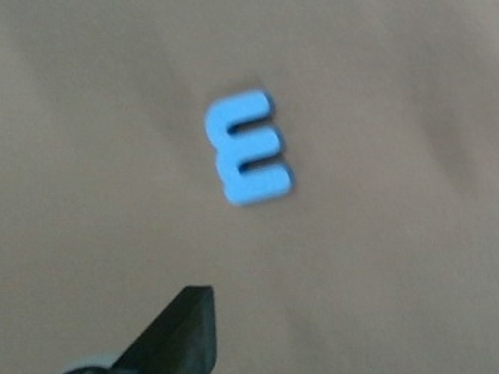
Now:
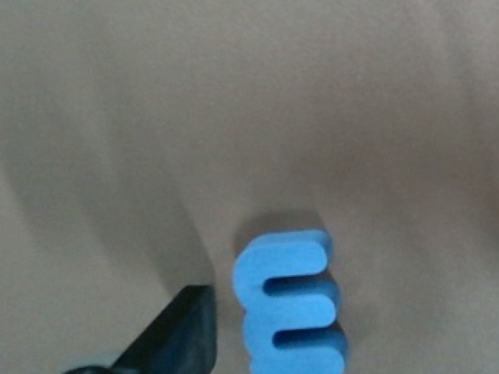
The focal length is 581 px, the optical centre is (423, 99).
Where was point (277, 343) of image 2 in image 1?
[241, 171]
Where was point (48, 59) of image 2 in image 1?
out of view
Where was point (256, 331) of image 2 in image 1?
[226, 165]
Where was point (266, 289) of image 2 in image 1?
[230, 132]
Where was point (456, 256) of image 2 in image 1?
[358, 95]
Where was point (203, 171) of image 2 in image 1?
[179, 61]
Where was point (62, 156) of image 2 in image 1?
[79, 65]
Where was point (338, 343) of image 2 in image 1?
[284, 166]
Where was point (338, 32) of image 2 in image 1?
out of view
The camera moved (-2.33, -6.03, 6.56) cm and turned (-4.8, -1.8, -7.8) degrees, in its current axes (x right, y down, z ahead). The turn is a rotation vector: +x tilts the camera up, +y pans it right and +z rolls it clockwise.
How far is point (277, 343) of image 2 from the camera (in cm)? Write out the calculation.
Match in image 1: (241, 171)
Lens distortion: small
With the camera's turn undone = (241, 171) rotated by (4.8, 1.8, 7.8) degrees = (257, 98)
Parallax in y = 98 - 343 = -245 px
Pixels from centre = 98 - 99 = -1 px
Depth = (focal length * move down - pixels from centre * move ahead) / parallax = (581 * (-6.03) - (-1) * 6.56) / (-245) = (-3503.43 - (-6.56)) / (-245) = -3496.87 / (-245) = 14.3 cm
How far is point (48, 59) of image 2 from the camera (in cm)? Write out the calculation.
Match in image 1: out of view, so can't triangulate
Estimated depth: about 13.9 cm
